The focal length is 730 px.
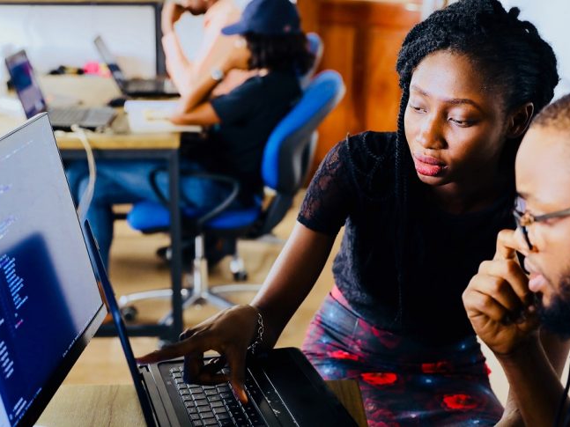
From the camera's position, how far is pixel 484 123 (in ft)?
3.60

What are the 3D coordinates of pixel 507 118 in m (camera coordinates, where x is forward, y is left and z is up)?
(1.12, -0.34, 0.15)

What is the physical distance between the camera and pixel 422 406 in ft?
4.01

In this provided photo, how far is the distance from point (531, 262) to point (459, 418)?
476mm

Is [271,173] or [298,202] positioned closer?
[271,173]

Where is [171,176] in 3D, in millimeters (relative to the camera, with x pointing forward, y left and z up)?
(2266, 353, 115)

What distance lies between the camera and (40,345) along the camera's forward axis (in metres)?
0.84

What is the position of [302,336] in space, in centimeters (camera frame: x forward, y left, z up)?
(255, -6, -43)

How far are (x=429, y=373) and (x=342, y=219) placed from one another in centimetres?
32

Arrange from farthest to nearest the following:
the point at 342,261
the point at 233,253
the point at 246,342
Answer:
the point at 233,253 > the point at 342,261 > the point at 246,342

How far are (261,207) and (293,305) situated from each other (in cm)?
128

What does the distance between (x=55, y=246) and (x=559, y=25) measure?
7.23ft

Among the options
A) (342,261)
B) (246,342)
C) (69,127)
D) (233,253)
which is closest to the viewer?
(246,342)

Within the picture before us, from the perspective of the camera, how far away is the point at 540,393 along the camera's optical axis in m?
0.99

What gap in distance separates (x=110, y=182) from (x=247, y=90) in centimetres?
56

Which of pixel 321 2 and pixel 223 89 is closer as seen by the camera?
pixel 223 89

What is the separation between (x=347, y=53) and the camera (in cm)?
384

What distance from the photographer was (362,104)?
3.90 metres

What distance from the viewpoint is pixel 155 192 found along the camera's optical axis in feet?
7.77

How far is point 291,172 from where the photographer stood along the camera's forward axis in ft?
7.89

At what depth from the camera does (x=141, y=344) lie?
252 centimetres

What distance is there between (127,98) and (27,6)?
150 centimetres

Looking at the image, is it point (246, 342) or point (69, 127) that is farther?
point (69, 127)
